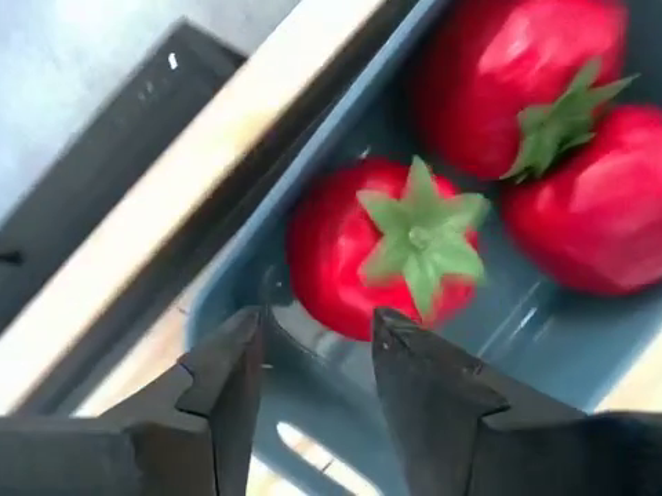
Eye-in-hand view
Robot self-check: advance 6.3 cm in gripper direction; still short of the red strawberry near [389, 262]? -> no
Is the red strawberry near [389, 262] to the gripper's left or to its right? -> right
